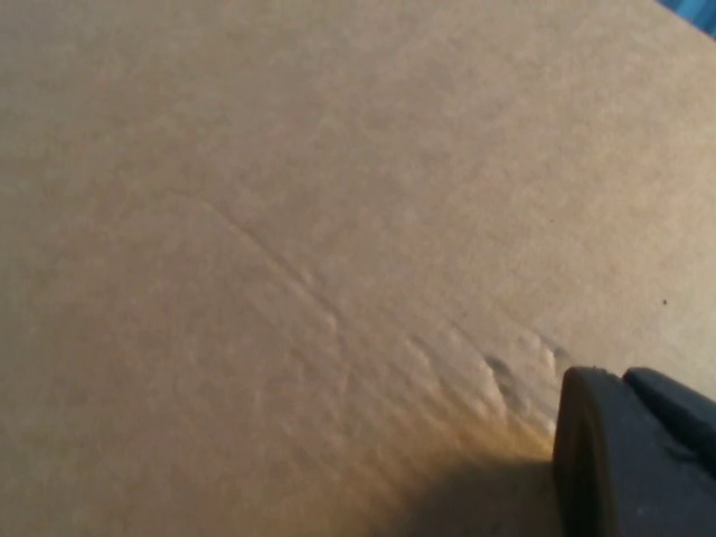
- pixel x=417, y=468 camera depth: 10.3 centimetres
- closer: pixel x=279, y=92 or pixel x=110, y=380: pixel x=110, y=380
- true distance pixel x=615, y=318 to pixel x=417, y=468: 5.1 centimetres
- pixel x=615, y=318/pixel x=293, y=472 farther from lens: pixel x=615, y=318
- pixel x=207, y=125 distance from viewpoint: 13.2 centimetres
